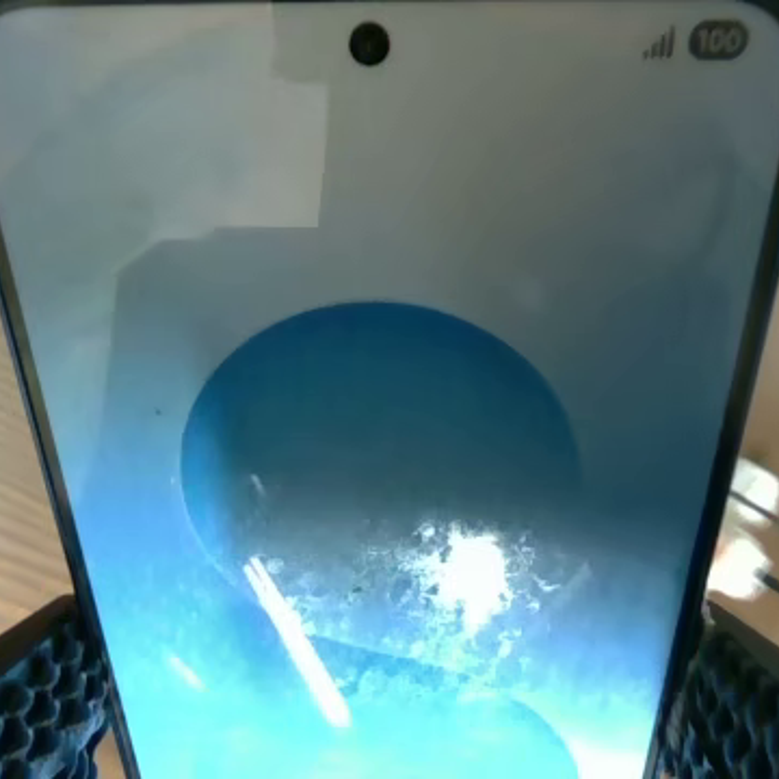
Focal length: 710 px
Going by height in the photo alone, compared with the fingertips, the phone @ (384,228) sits higher.
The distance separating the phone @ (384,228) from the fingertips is 2 inches.
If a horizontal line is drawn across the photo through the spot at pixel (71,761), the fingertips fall above it.
